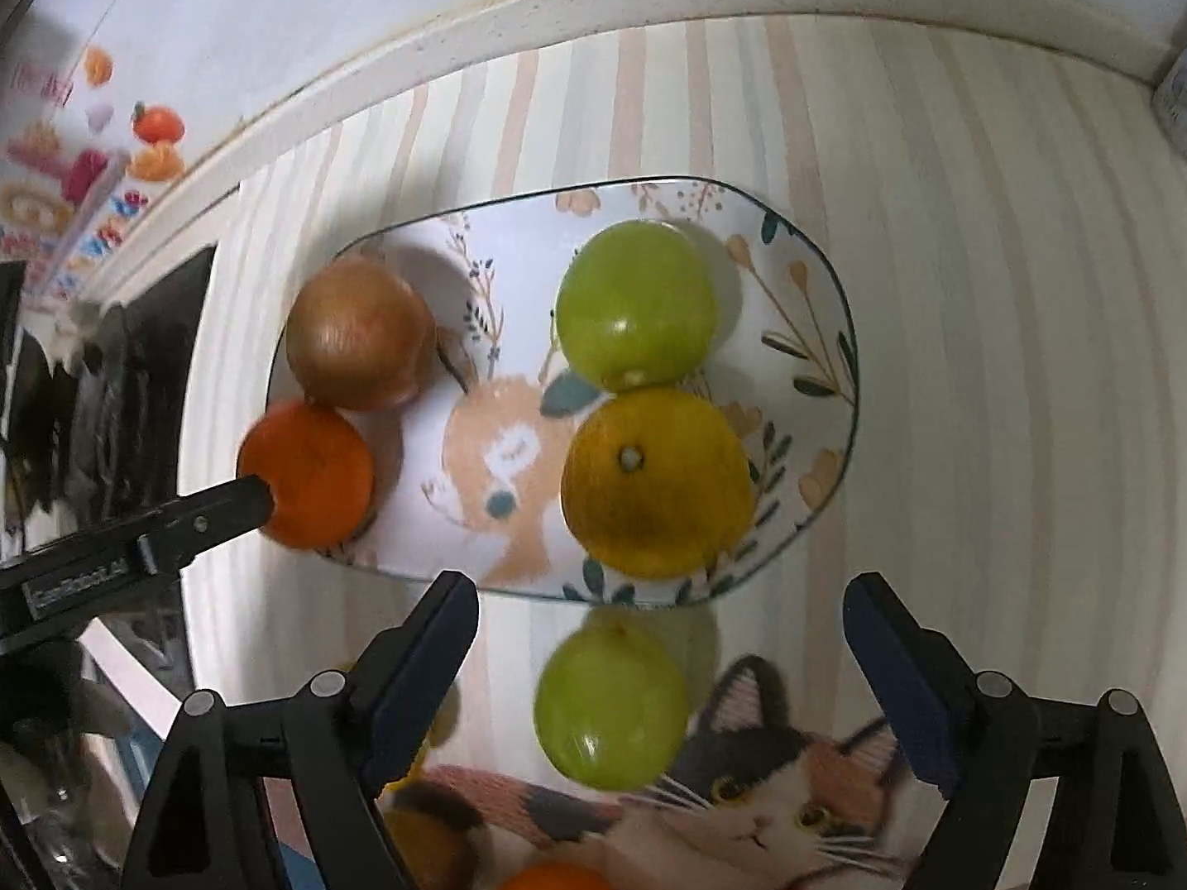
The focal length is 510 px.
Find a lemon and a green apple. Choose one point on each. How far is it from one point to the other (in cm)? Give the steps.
Lemon: at (654, 483), depth ≈ 13.3 cm
Green apple: at (636, 303), depth ≈ 14.9 cm
Difference across the image ≈ 5.2 cm
Depth difference = 14.9 - 13.3 = 1.6 cm
Distance = √(difference across the image² + depth difference²) = √(5.2² + 1.6²) = 5.4 cm
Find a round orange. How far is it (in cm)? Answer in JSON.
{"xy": [314, 464], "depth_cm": 18.0}
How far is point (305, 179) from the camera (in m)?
0.274
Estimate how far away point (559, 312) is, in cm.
16.1
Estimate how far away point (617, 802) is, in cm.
18.6
